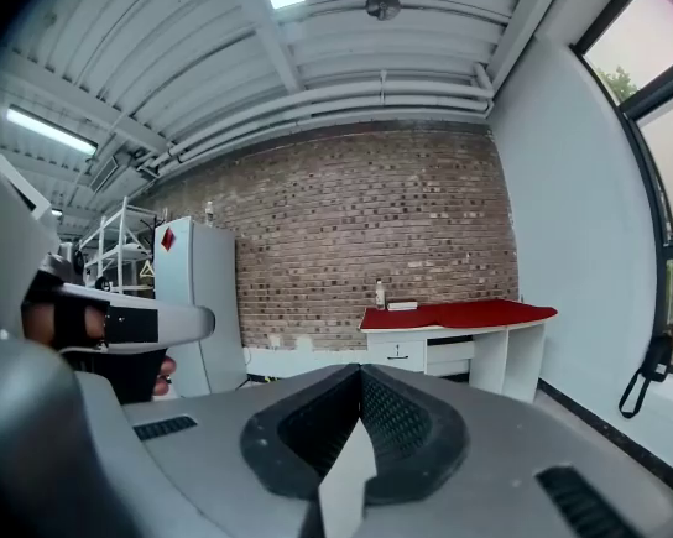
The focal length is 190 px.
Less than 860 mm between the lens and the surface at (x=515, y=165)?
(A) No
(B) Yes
(A)
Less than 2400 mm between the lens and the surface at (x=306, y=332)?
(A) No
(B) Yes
(B)
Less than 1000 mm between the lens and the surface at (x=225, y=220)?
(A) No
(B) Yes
(A)
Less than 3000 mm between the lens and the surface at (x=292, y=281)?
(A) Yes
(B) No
(A)
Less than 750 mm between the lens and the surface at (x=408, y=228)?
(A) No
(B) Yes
(A)
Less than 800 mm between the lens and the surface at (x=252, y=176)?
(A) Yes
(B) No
(B)
